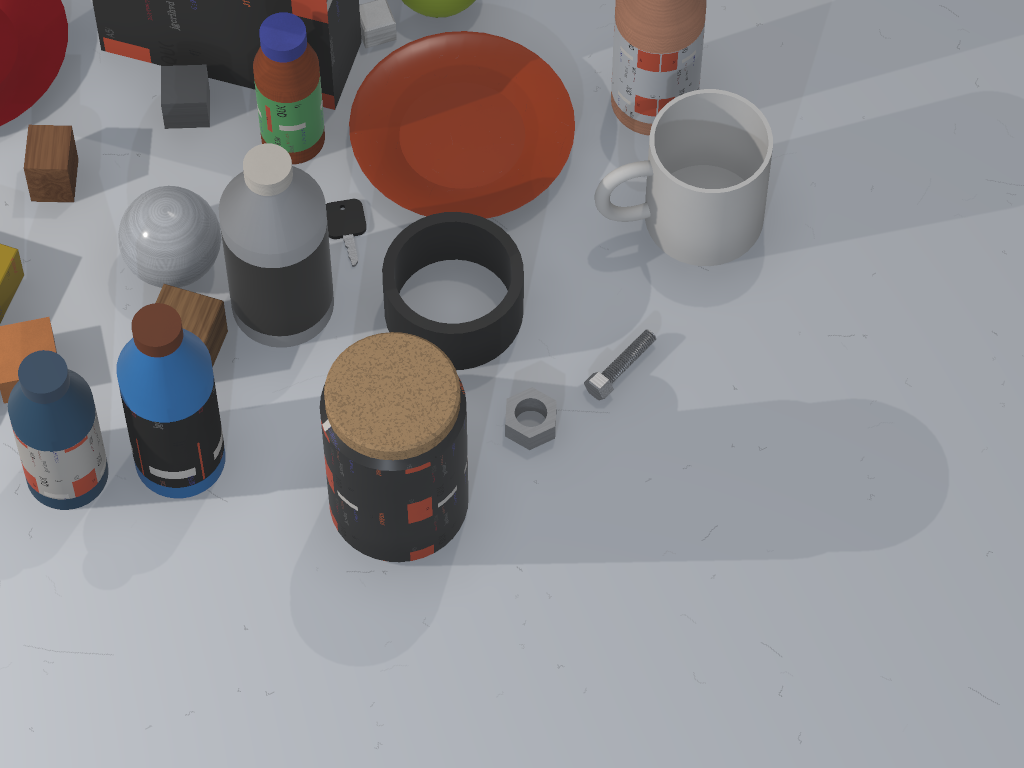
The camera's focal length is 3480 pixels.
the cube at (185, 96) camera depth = 2.32 meters.
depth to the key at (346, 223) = 2.31 meters.
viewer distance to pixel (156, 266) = 2.24 meters.
